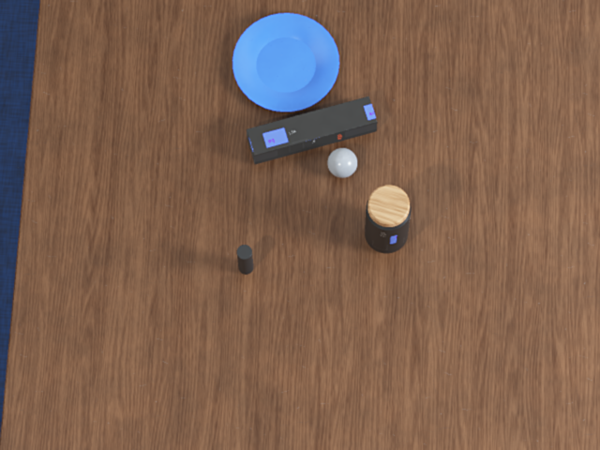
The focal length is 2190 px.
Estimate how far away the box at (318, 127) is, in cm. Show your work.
Real size ≈ 18.6 cm
Edge pixels: (249, 147), (373, 113)
Size in pixels = √((373 − 249)² + (147 − 113)²) = 129 px
Depth = focal length × real size ÷ size in pixels = 2190 × 18.6 ÷ 129 = 315.8 cm
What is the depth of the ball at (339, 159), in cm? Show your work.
Real size ≈ 4.2 cm
Edge pixels: (332, 152), (352, 173)
Size in pixels = √((352 − 332)² + (173 − 152)²) = 29 px
Depth = focal length × real size ÷ size in pixels = 2190 × 4.2 ÷ 29 = 317.2 cm
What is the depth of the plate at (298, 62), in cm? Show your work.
Real size ≈ 15.6 cm
Edge pixels: (232, 62), (338, 62)
Size in pixels = 338 − 232 = 106 px
Depth = focal length × real size ÷ size in pixels = 2190 × 15.6 ÷ 106 = 322.3 cm
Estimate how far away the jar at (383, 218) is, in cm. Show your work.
Real size ≈ 6.0 cm
Edge pixels: (366, 217), (409, 220)
Size in pixels = √((409 − 366)² + (220 − 217)²) = 43 px
Depth = focal length × real size ÷ size in pixels = 2190 × 6.0 ÷ 43 = 305.6 cm
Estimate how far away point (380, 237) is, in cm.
307.0
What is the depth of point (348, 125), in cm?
315.9
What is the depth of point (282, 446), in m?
3.051
